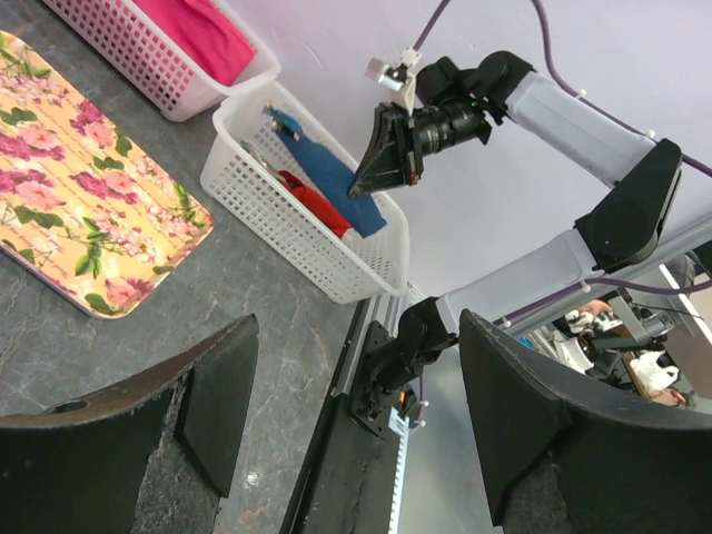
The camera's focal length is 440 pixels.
Is the point at (576, 61) less than 100 cm from the camera?
Yep.

Is the point at (482, 115) less than 100 cm from the camera?
Yep.

Is the point at (127, 76) less than 100 cm from the camera?
Yep.

Is the point at (447, 385) less than 40 cm from the camera?
Nope.

Is the point at (536, 296) less than 100 cm from the camera?
Yep.

